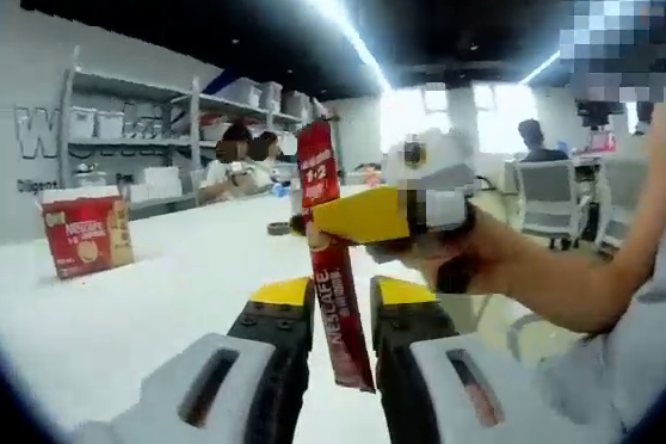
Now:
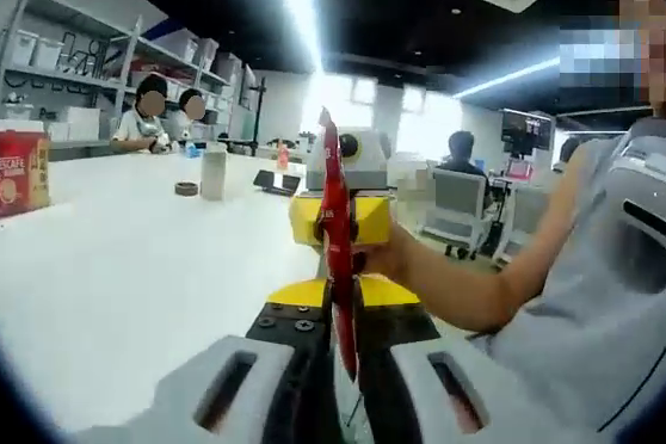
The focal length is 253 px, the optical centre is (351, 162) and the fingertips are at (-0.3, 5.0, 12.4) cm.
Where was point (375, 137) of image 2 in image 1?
[445, 140]
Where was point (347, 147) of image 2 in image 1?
[414, 154]
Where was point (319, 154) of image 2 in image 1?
[391, 167]
